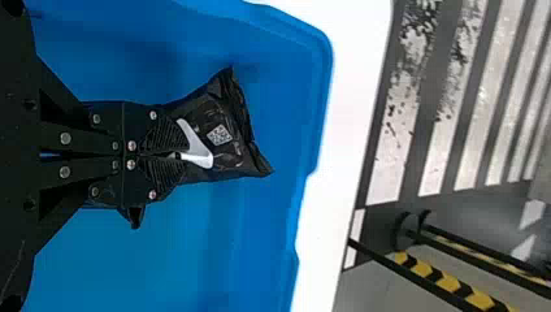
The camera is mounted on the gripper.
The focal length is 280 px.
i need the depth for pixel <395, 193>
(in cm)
206.1 centimeters
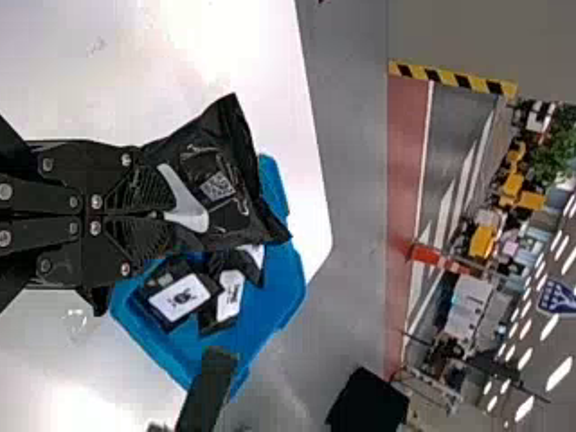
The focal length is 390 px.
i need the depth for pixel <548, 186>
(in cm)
949.9 centimeters
